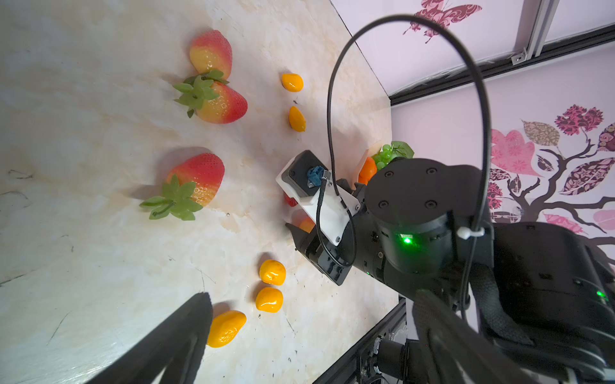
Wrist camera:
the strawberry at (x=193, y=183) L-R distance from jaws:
left: 0.095 metres
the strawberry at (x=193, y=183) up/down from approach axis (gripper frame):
up: 0.010 metres
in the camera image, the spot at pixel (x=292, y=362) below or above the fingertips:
below
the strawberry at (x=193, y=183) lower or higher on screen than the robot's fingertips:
higher
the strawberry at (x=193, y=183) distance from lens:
0.176 metres
